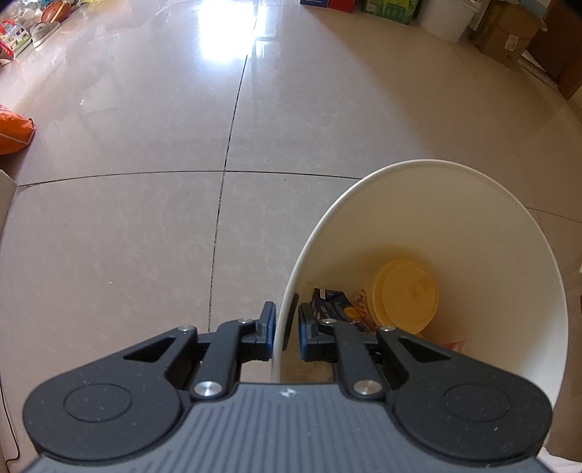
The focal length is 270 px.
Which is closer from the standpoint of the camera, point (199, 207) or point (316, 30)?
point (199, 207)

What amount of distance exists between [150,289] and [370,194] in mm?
343

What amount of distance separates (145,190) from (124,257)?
0.400ft

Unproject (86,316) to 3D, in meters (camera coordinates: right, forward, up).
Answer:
(-0.332, 0.334, -0.115)

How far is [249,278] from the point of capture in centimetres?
39.4

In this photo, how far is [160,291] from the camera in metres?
0.369

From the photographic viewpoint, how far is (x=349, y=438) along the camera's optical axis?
0.148 feet

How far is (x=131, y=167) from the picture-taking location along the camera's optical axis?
42.7 cm

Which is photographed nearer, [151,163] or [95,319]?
[95,319]

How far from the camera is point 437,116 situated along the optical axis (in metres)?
0.580

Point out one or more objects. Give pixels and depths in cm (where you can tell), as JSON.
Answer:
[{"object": "yellow lidded cup", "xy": [404, 295], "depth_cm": 26.8}, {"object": "white bin", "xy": [491, 233], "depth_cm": 19.4}, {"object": "dark blue carton", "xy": [333, 304]}]

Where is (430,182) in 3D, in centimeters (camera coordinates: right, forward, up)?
(9.9, 17.7, 4.4)

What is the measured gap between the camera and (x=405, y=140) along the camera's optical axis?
0.529m

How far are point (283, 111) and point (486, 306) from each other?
0.492 meters

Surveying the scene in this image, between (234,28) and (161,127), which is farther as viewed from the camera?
(234,28)

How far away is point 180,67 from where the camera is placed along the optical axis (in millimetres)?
531

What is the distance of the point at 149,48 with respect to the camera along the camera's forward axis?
557mm

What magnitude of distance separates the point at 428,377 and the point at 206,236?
1.273 ft
